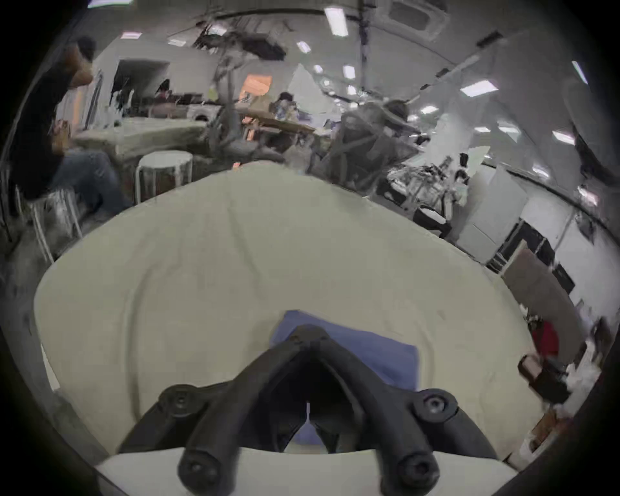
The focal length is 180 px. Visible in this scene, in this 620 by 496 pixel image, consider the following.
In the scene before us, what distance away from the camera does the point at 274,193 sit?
2.074 ft

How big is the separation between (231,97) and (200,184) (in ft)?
2.735

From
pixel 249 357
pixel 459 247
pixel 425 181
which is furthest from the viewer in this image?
pixel 425 181

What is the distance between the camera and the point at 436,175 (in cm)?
246.9

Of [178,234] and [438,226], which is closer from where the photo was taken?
[178,234]

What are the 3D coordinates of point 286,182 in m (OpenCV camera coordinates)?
(-0.105, -0.290, 0.766)

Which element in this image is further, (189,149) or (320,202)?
(189,149)

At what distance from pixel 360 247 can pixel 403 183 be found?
12.255 feet

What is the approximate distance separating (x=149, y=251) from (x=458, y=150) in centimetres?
660.6

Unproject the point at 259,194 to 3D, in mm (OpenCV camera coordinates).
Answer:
(-171, -182, 588)

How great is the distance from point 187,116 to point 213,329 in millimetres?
2683

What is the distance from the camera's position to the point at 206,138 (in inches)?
47.31

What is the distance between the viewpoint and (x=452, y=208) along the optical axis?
8.360 feet

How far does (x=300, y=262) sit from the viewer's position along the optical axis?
0.385 m

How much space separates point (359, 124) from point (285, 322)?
40.87 inches

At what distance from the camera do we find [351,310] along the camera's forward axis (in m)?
0.320

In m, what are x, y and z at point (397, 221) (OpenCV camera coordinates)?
(0.438, -0.138, 0.861)

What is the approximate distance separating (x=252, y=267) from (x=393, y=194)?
3.706 meters

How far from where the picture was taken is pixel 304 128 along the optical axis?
5.224 feet

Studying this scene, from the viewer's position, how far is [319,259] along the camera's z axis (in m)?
0.412

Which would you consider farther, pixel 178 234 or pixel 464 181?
pixel 464 181

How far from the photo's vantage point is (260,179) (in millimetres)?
708

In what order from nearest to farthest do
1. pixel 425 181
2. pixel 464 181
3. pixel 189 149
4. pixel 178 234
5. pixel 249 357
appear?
pixel 249 357 → pixel 178 234 → pixel 189 149 → pixel 464 181 → pixel 425 181
